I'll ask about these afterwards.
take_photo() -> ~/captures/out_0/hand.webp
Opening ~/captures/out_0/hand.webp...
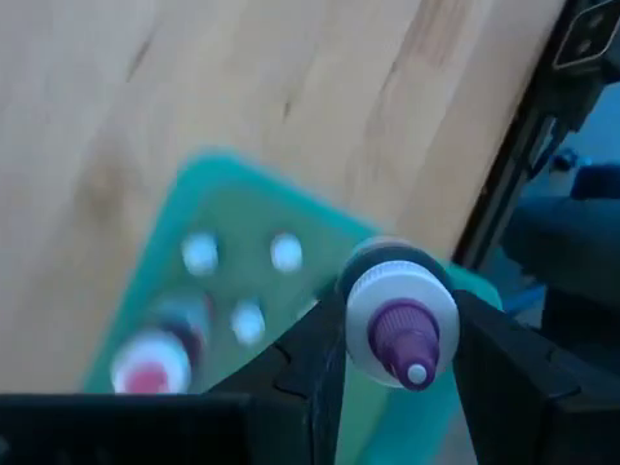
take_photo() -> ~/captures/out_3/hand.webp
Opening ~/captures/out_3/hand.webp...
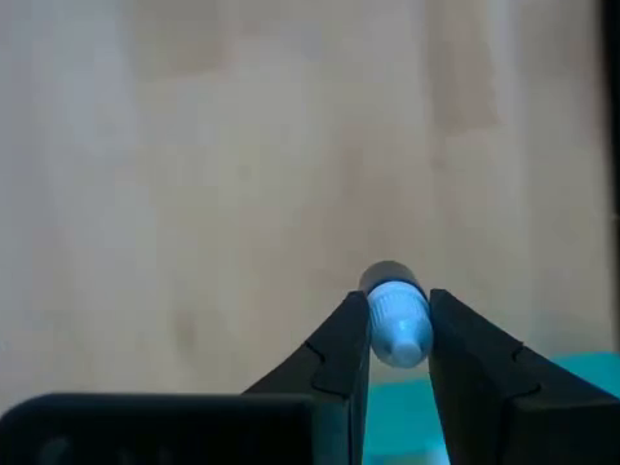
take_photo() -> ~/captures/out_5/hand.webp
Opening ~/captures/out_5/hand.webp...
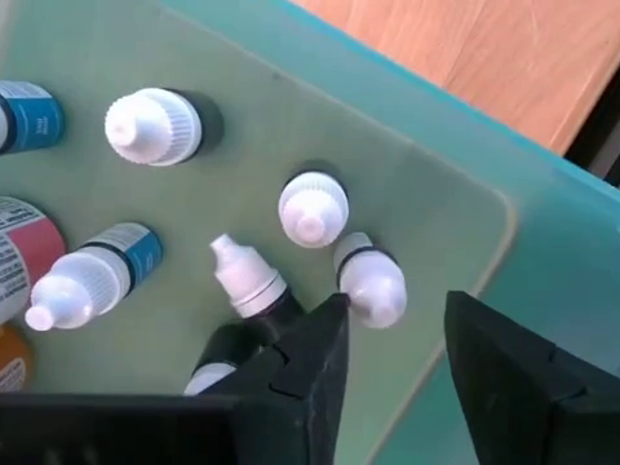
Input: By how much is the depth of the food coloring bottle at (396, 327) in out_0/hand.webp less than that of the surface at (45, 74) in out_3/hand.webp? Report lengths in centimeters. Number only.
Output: 11.4
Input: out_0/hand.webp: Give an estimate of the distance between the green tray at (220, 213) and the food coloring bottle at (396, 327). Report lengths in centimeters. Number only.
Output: 19.4
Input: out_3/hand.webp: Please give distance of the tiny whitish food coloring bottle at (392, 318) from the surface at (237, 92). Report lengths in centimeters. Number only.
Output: 14.9
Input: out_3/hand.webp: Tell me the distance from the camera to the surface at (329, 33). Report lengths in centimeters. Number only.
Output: 19.9
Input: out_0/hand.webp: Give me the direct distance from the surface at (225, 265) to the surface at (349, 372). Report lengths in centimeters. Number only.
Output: 11.0
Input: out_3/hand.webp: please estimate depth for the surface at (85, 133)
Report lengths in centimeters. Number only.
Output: 20.2
